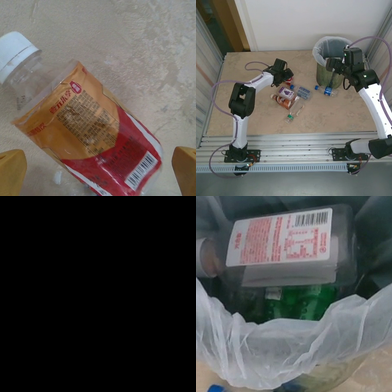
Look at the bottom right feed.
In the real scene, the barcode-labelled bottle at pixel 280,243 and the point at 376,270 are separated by 0.129 meters, point to point.
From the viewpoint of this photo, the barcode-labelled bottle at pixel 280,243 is 0.295 meters away.
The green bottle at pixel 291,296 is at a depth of 0.323 meters.
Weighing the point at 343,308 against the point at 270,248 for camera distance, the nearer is the point at 343,308.
